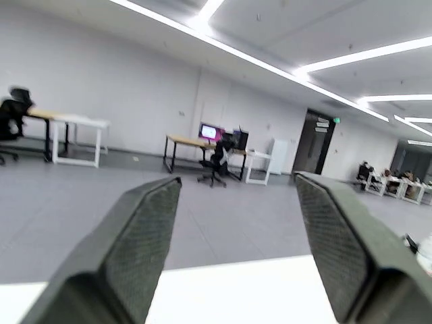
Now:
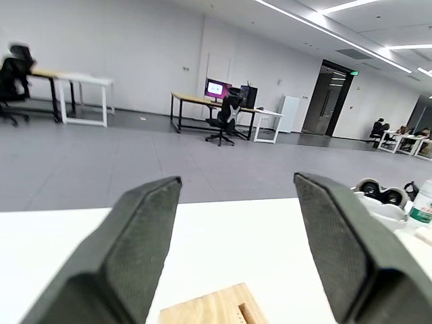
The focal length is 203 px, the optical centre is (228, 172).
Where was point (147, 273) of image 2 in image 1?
on the gripper
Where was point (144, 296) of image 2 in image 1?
on the gripper
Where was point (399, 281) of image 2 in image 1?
on the gripper
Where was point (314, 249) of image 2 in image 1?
on the gripper
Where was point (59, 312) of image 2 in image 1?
on the gripper
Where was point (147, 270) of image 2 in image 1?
on the gripper
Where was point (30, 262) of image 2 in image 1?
out of view
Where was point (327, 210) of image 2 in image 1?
on the gripper
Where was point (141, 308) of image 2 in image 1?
on the gripper
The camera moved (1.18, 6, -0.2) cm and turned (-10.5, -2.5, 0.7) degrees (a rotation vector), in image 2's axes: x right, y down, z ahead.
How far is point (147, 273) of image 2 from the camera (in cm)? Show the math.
Same point in image 1: it moves with the camera, so can't triangulate
Depth by eye ~ 6.8 cm
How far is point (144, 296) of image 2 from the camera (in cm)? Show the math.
Same point in image 1: it moves with the camera, so can't triangulate
Depth by eye ~ 6.6 cm
